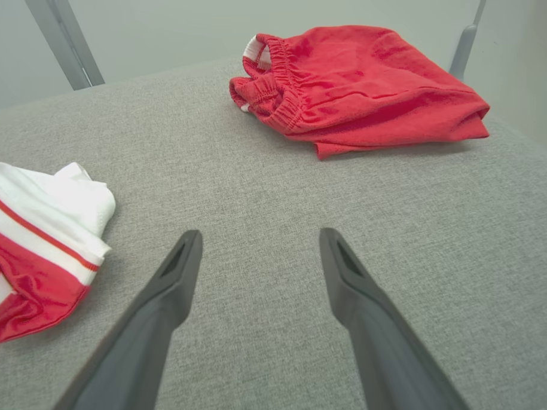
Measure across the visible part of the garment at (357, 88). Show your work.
Physical size ≈ 19.1 cm
Edges: (235, 102), (454, 78)
Size in pixels = sqrt((454 - 235)^2 + (102 - 78)^2) = 220 px
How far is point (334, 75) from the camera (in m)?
0.265
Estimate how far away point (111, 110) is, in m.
0.304
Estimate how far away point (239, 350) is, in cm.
15.0
